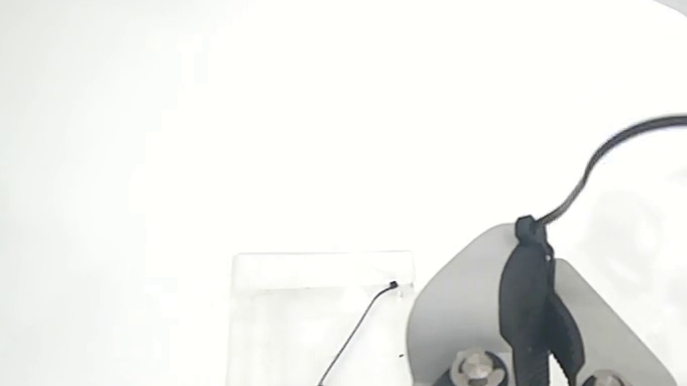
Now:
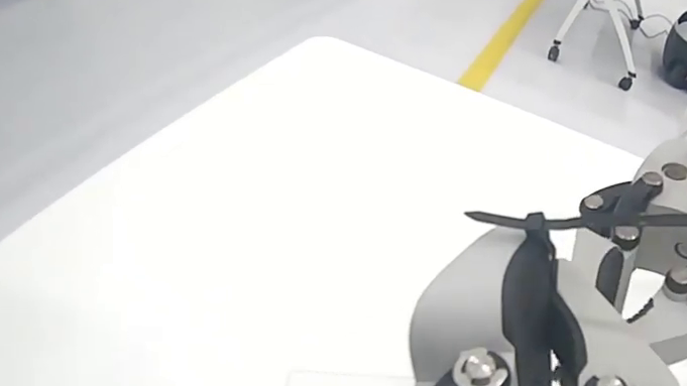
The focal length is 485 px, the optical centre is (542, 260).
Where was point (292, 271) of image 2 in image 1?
[212, 137]
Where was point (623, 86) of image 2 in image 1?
out of view
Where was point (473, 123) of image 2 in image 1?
out of view
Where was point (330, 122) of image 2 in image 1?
out of view
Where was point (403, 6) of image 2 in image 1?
out of view
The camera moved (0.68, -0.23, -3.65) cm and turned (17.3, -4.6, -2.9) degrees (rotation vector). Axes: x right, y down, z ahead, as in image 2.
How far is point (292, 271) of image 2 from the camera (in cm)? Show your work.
Same point in image 1: (212, 137)
Lens distortion: too large to triangulate
Depth by eye ~ 37.9 cm
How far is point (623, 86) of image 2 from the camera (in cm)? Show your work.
Same point in image 1: out of view, so can't triangulate
Depth by eye ~ 230.1 cm
